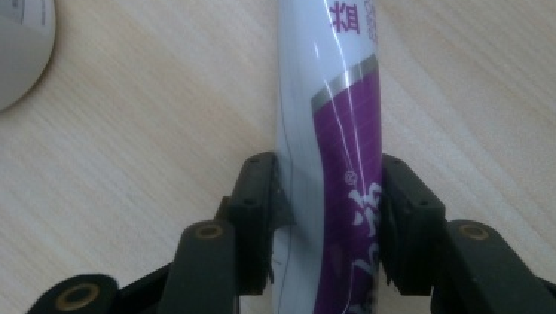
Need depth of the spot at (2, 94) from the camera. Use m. 0.112 m
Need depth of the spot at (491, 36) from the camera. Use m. 0.108 m
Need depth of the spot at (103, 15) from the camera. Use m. 0.119 m
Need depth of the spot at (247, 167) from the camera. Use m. 0.087 m
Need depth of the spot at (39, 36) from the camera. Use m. 0.113 m
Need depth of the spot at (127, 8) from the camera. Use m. 0.119 m
